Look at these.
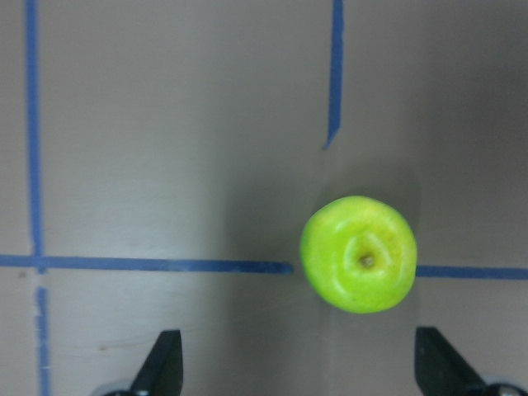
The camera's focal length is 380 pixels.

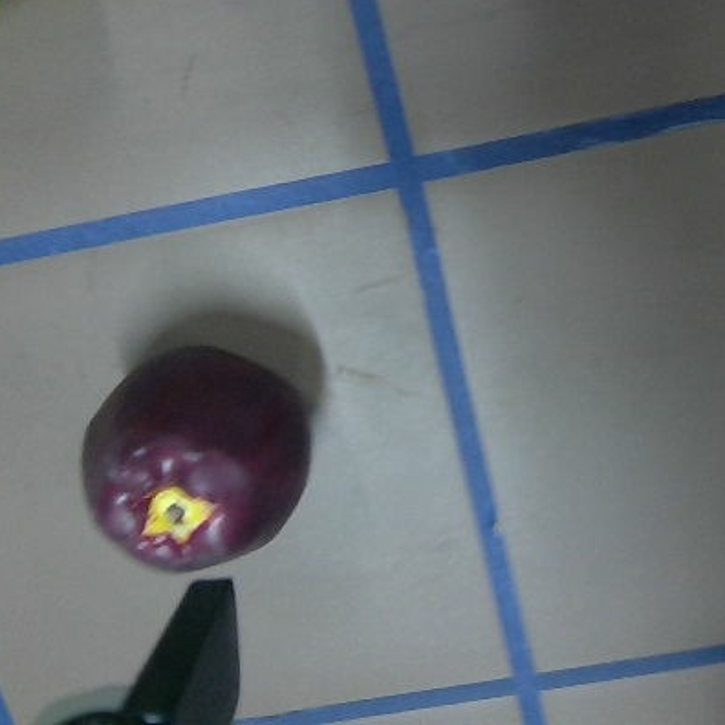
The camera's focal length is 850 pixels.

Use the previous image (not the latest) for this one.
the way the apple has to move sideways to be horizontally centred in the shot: left.
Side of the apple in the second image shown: left.
